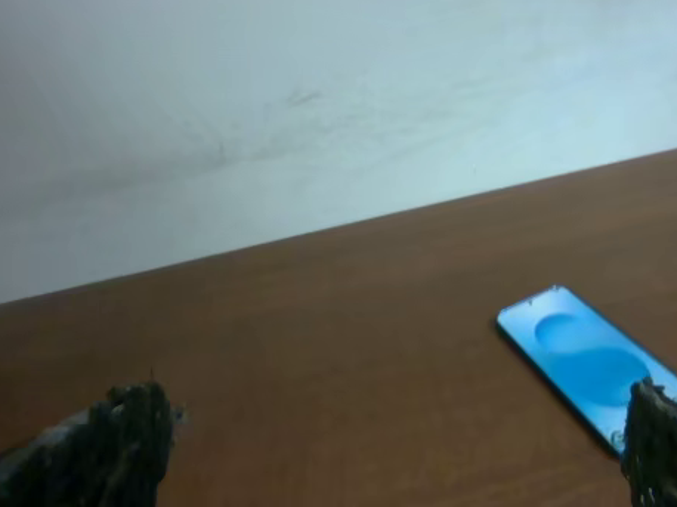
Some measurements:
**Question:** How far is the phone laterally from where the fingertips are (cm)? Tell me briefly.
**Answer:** Just about 13.9 cm right.

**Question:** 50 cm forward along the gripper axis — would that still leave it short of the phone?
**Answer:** Nope.

